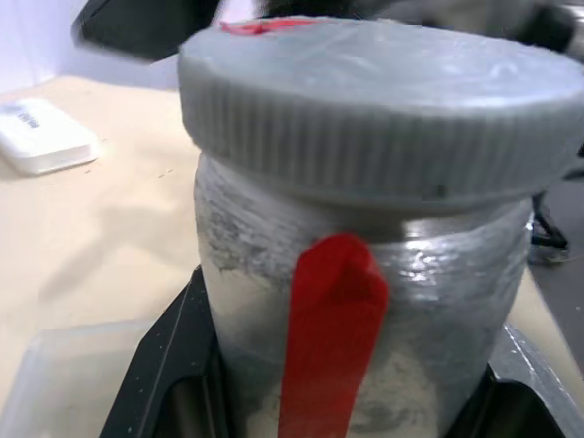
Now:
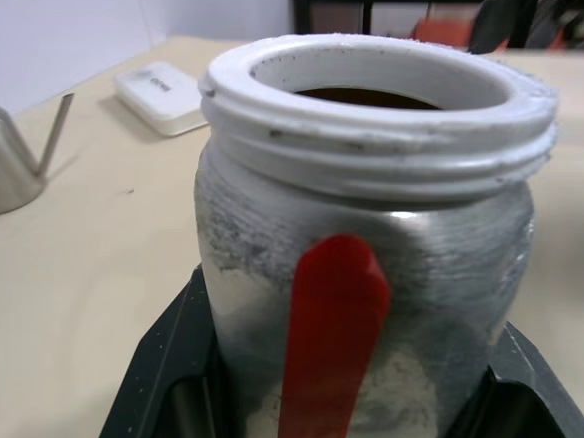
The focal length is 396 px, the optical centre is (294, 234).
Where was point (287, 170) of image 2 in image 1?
moved
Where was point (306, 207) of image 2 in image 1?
moved
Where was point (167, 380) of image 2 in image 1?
on the gripper
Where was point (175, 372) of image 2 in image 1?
on the gripper
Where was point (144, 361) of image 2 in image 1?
on the gripper
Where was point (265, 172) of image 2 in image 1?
moved
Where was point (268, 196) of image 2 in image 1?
moved
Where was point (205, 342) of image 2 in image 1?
on the gripper
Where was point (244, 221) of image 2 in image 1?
moved
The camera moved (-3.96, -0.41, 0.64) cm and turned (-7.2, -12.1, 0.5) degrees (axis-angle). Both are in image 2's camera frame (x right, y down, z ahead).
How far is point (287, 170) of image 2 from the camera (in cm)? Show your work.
Match in image 1: it moved, so can't triangulate
Depth ~ 5.0 cm
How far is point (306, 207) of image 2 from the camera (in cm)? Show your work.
Match in image 1: it moved, so can't triangulate
Depth ~ 5.1 cm
